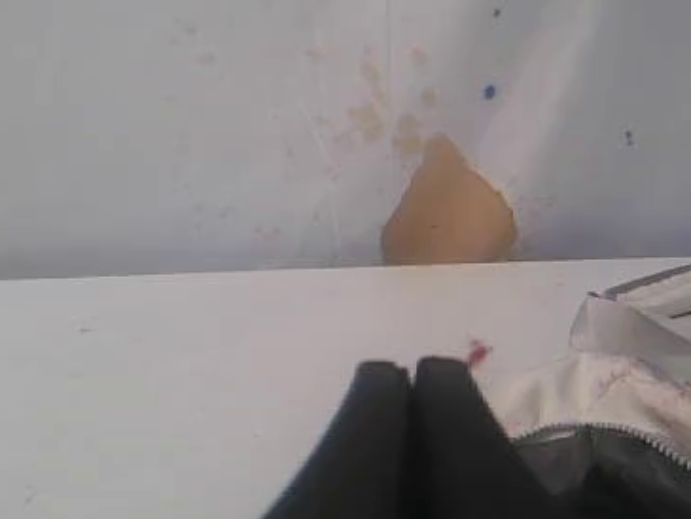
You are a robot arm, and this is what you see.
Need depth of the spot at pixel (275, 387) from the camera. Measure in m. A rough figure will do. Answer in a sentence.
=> I'd say 0.60 metres.
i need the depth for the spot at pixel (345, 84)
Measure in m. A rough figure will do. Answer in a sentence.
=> It's roughly 0.74 metres from the lens.
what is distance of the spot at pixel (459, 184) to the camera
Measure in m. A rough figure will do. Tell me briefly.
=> Depth: 0.78 metres.
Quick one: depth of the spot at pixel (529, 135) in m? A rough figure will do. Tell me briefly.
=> Depth: 0.75 metres.
